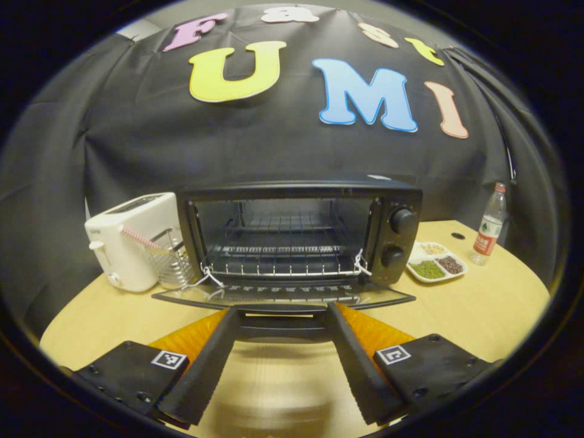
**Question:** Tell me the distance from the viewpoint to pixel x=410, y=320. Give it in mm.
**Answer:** 218

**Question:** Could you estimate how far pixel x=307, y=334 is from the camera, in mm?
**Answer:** 134

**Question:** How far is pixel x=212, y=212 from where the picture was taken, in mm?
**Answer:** 318

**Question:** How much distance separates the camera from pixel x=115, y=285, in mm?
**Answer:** 246

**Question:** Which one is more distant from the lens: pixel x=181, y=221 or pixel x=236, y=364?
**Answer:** pixel x=181, y=221

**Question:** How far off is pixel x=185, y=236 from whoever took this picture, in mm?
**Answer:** 263

